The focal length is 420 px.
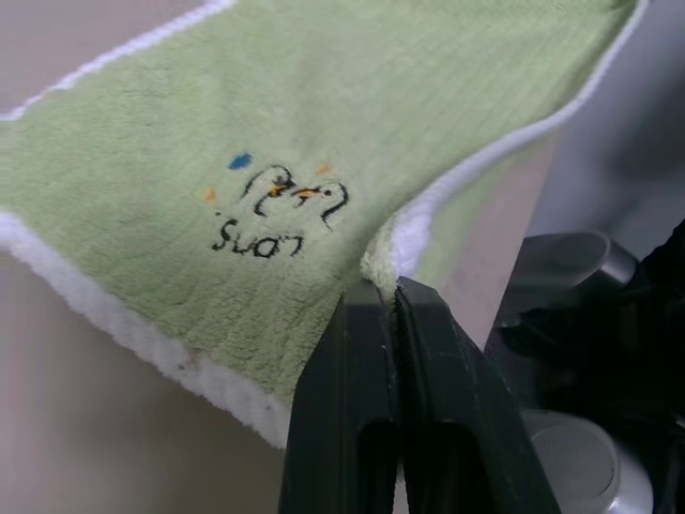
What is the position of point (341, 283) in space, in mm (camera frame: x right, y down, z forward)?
(0, 7, 116)

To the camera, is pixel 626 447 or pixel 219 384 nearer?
pixel 219 384

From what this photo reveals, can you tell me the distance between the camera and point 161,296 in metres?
0.116

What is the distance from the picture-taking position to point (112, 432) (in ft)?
0.385

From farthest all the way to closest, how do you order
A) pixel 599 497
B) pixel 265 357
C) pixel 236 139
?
pixel 599 497, pixel 236 139, pixel 265 357

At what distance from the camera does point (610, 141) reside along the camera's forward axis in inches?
34.72

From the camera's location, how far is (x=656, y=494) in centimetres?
28.9

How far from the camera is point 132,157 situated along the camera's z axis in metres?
0.142

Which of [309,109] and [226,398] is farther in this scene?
[309,109]

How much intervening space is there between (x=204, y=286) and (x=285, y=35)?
13.1 cm

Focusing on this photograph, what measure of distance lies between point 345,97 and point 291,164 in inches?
1.61

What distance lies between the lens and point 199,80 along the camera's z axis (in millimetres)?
165

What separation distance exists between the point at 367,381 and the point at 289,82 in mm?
142

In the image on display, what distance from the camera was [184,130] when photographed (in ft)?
0.498

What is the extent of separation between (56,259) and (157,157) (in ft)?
0.152

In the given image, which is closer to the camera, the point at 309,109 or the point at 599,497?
the point at 309,109

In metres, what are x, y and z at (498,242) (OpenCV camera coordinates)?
(0.068, -0.007, 0.185)

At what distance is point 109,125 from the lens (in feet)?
0.483

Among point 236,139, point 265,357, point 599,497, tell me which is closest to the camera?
point 265,357

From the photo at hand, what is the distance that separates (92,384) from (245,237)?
0.199ft

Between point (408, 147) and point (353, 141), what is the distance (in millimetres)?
20

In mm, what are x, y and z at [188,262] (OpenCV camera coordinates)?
(-45, 1, 123)

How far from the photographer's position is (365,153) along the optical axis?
0.490 feet
